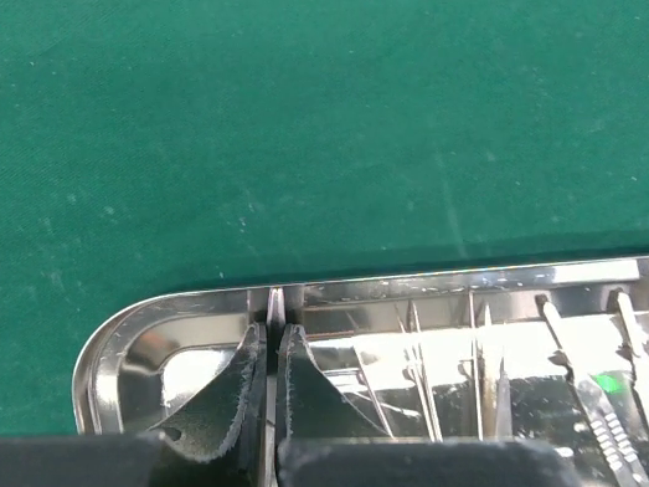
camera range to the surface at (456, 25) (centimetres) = 13.7
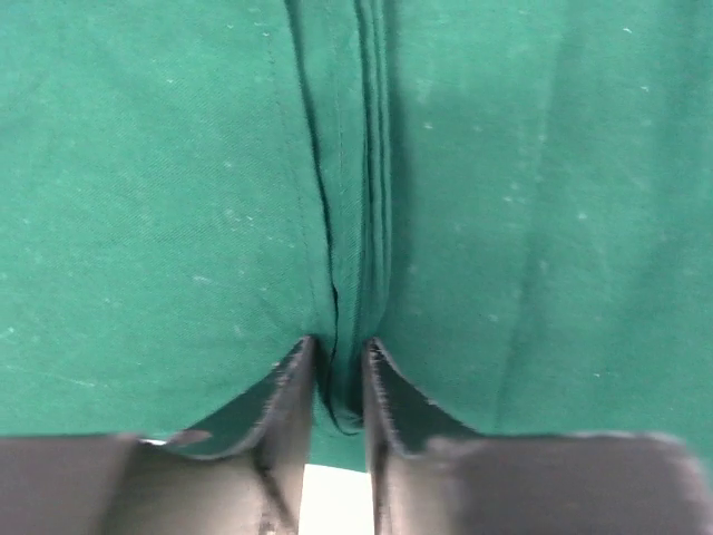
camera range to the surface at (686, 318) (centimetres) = 13.7
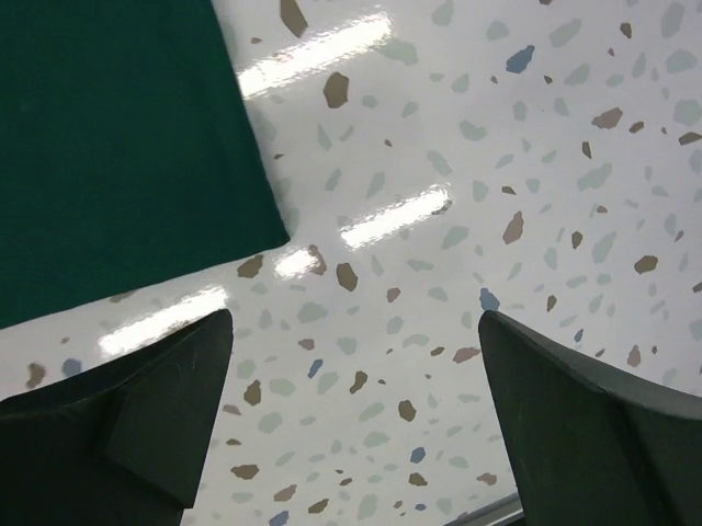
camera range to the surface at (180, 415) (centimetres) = 10.7
